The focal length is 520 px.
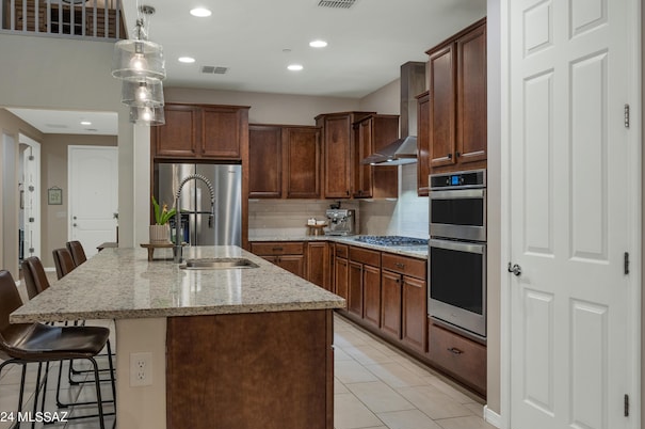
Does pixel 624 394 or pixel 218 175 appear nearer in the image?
pixel 624 394

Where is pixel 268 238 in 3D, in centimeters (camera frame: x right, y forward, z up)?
(-64, 620, -28)

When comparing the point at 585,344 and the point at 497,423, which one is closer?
the point at 585,344

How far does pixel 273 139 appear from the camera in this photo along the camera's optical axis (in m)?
6.60

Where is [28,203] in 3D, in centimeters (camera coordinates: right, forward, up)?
(-552, 976, 21)

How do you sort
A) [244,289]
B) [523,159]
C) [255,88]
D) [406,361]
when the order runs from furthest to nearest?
[255,88], [406,361], [523,159], [244,289]

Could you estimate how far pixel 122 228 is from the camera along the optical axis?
18.2 ft

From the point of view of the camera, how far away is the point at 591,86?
241cm

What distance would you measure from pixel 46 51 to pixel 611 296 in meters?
5.38

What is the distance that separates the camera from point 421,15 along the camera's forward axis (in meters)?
4.07

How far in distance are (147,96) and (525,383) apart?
2.86 m

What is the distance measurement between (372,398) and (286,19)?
295 cm

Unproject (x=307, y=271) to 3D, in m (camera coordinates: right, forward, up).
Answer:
(-0.18, 6.24, -0.68)

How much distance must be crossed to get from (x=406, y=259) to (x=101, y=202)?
7.86 metres

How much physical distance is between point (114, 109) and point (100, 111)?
0.49ft

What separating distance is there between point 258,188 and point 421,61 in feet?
8.18

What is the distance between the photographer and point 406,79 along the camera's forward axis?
5374 mm

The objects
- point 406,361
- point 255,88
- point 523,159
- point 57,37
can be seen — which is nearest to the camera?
point 523,159

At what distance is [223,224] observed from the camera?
6102 mm

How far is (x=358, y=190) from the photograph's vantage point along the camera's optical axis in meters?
6.37

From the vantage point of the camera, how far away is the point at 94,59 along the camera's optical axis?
5.35m

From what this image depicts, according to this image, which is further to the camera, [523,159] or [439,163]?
[439,163]

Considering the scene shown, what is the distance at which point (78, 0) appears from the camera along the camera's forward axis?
6743mm
